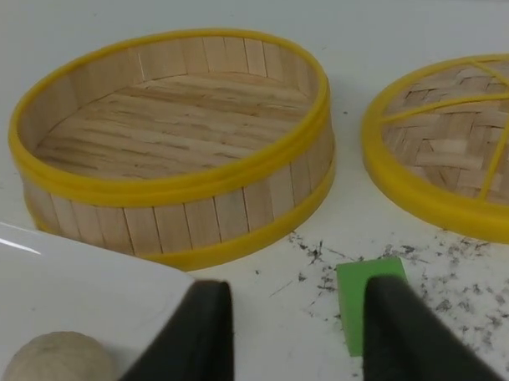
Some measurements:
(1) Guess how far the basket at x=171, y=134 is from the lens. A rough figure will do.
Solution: Approximately 22 in.
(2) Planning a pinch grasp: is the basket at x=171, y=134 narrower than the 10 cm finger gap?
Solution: Nope
